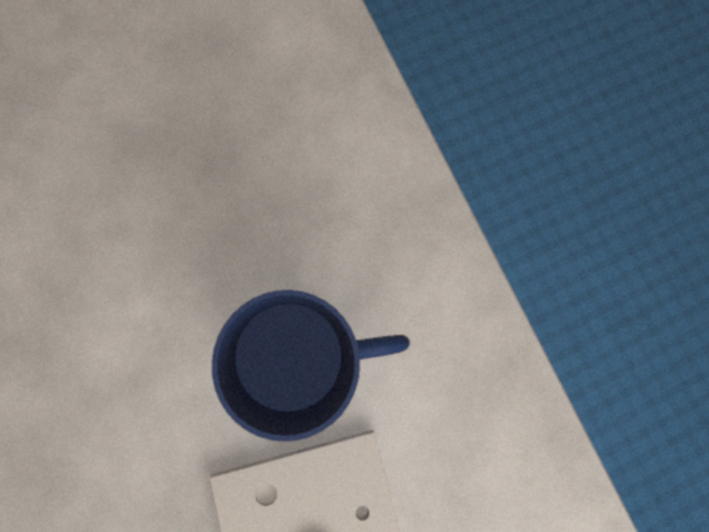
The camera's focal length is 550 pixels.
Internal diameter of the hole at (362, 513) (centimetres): 1
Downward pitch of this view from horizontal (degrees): 81
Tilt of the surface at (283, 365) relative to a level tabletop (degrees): 0
